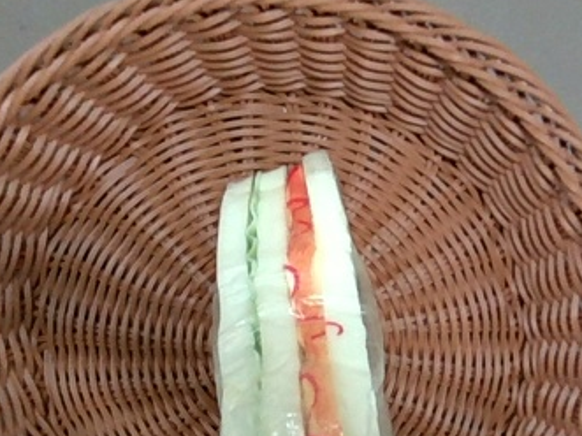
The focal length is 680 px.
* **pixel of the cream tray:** no cream tray in this image
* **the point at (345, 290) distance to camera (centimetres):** 22.5
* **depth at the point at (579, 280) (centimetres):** 26.4
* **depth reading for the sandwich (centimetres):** 20.7
